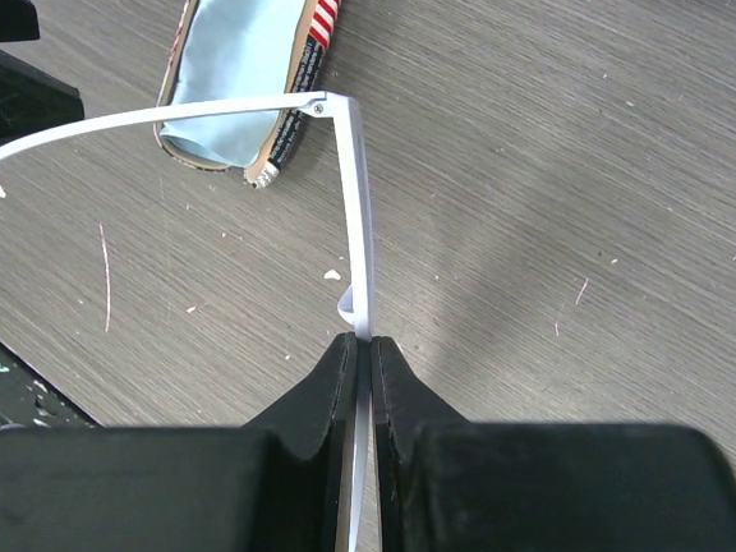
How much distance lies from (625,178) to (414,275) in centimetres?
13.4

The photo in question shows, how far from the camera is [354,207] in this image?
0.120 m

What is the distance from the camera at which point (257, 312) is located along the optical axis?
34.0 centimetres

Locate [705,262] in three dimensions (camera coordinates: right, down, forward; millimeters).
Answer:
(189, -7, 277)

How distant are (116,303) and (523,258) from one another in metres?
0.286

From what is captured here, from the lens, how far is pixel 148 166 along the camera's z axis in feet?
1.183

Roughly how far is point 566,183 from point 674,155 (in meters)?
0.059

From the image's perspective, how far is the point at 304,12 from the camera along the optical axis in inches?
12.53

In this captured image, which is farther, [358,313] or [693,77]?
[693,77]

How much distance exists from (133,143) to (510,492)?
39.2 centimetres

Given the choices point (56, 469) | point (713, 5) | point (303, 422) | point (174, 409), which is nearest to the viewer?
point (56, 469)

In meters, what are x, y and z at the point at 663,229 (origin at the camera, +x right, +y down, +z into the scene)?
(0.168, -0.026, 0.282)

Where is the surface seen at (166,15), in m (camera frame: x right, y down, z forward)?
(-0.143, -0.184, 0.357)

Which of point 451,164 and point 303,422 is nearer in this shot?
point 303,422

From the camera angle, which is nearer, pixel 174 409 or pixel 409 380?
pixel 409 380

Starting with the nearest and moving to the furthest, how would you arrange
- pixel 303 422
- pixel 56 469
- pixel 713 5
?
pixel 56 469
pixel 303 422
pixel 713 5

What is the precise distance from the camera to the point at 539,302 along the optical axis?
0.977 feet

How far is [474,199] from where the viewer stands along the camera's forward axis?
0.307 m

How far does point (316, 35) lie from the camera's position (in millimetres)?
278

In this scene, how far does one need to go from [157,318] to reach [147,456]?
1.158 feet

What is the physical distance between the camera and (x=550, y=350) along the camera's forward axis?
29.6cm

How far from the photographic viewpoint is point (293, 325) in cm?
33.4

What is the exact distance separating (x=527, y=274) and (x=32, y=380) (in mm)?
373
